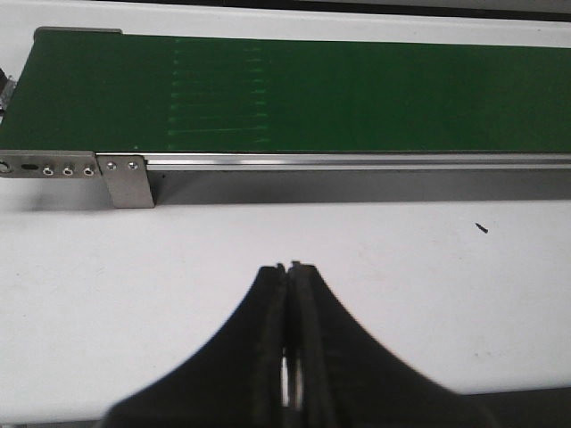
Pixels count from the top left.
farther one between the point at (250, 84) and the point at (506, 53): the point at (506, 53)
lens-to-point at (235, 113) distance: 37.0 cm
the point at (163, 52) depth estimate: 41.0 cm
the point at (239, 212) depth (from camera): 39.4 cm
